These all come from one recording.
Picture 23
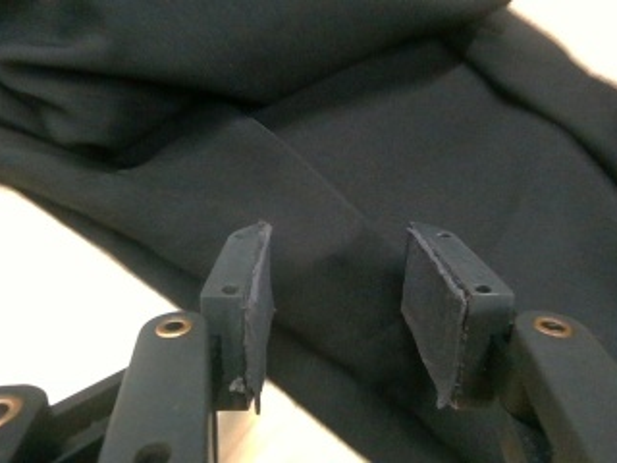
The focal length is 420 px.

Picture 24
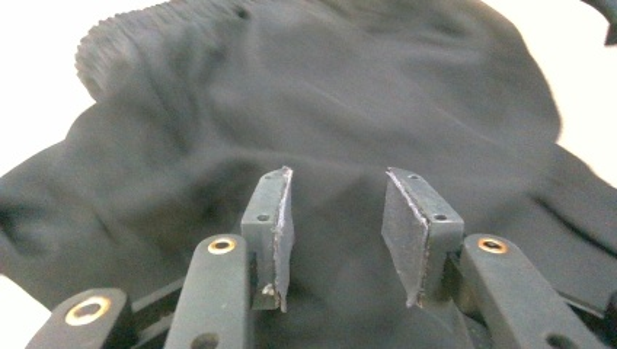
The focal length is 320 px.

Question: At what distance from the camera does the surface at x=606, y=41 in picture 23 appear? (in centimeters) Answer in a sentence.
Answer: The z-distance from the camera to the surface at x=606, y=41 in picture 23 is 26.5 centimetres.

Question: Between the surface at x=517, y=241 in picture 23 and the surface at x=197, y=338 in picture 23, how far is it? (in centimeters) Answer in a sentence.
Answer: The vector from the surface at x=197, y=338 in picture 23 to the surface at x=517, y=241 in picture 23 has a length of 14.9 centimetres.

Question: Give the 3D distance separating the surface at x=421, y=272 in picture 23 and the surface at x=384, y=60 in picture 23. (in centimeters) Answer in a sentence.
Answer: The straight-line distance between the surface at x=421, y=272 in picture 23 and the surface at x=384, y=60 in picture 23 is 13.7 centimetres.

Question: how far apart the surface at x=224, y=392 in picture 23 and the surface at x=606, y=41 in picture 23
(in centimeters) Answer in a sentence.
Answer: The real-world distance between the surface at x=224, y=392 in picture 23 and the surface at x=606, y=41 in picture 23 is approximately 31.4 centimetres.

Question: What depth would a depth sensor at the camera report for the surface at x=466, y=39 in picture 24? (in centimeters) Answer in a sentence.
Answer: Relative to the camera, the surface at x=466, y=39 in picture 24 sits at a depth of 26.0 centimetres.

